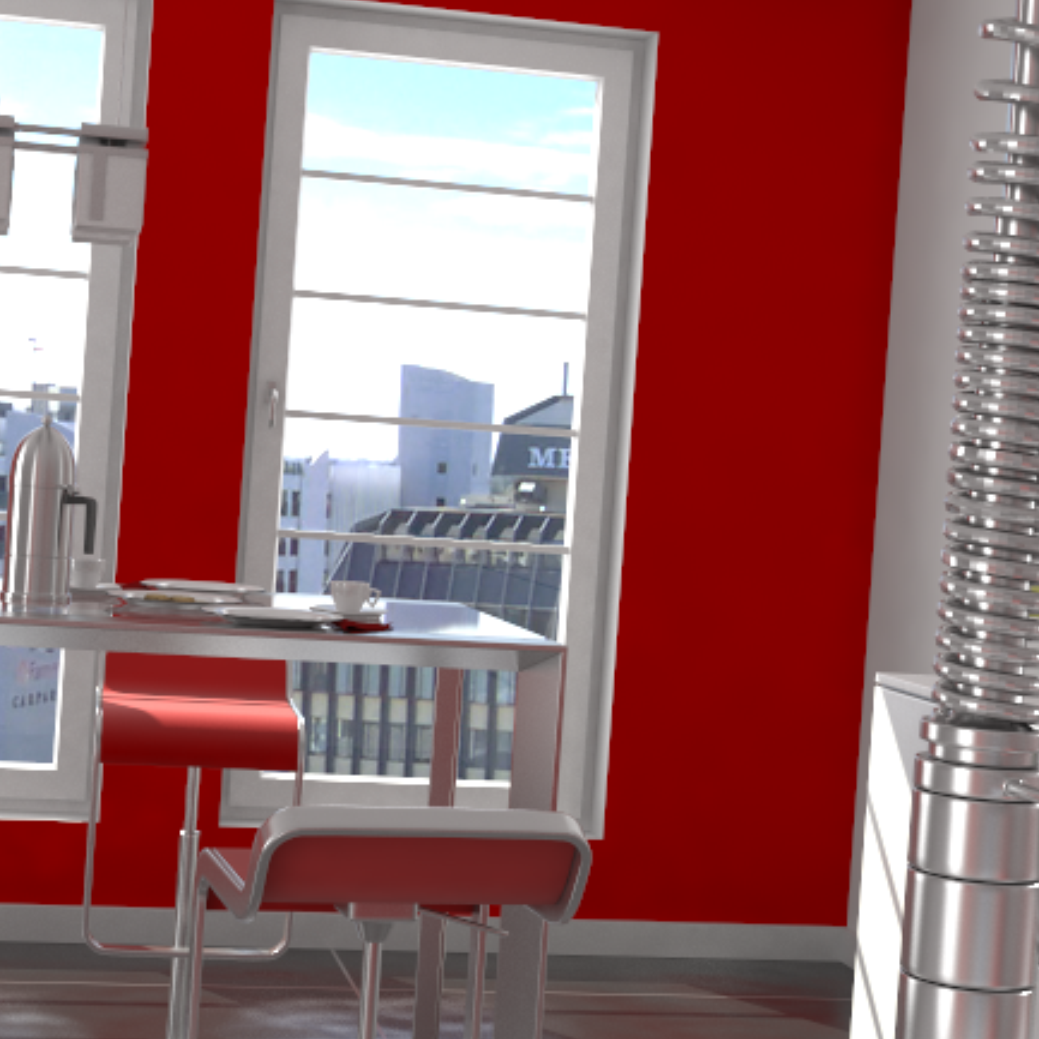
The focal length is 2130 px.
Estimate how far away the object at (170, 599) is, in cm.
336.4
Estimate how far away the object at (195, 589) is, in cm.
366.3
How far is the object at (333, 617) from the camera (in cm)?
337.4
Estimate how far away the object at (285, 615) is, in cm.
316.4
